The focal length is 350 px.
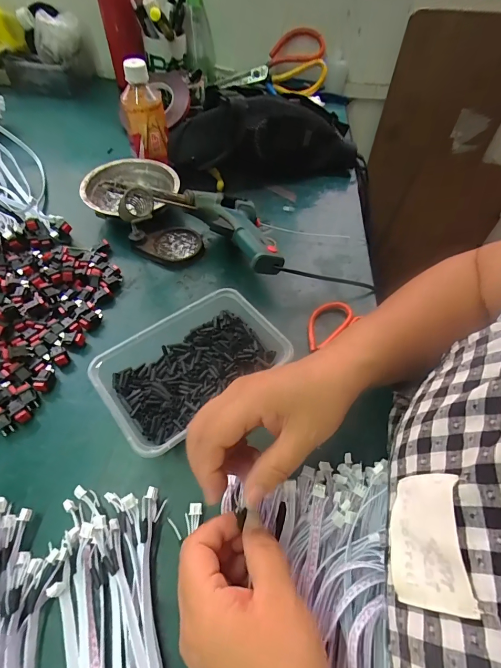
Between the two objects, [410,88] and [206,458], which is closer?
[206,458]

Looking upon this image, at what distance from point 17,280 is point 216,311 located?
0.23m

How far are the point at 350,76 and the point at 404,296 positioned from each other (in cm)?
49.9

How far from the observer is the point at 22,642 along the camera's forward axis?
0.23m

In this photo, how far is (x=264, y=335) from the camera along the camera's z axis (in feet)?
1.16

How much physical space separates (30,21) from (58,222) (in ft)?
1.56

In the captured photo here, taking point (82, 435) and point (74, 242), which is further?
point (74, 242)

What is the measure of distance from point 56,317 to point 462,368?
0.38m

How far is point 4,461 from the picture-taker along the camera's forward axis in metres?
0.30

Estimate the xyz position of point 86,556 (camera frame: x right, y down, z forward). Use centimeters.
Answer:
(-11.9, 16.2, 25.6)

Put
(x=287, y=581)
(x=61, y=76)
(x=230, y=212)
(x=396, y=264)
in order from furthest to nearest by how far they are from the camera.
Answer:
1. (x=396, y=264)
2. (x=61, y=76)
3. (x=230, y=212)
4. (x=287, y=581)

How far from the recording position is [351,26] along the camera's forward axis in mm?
529

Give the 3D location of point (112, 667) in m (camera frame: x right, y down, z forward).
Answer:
(-0.088, 0.214, 0.226)

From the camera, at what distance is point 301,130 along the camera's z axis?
48.9 centimetres

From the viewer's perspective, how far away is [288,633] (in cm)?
17.4

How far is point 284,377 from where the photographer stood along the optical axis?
0.23 meters

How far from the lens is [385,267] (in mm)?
1061

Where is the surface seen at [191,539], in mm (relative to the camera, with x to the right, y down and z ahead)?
(-35, 122, 210)

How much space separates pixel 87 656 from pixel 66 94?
34.47 inches

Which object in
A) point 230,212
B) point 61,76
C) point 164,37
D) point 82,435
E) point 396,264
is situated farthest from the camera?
point 396,264

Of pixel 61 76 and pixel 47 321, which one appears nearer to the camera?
pixel 47 321

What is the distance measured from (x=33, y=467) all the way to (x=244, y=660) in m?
0.23

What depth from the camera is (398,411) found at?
1.039ft
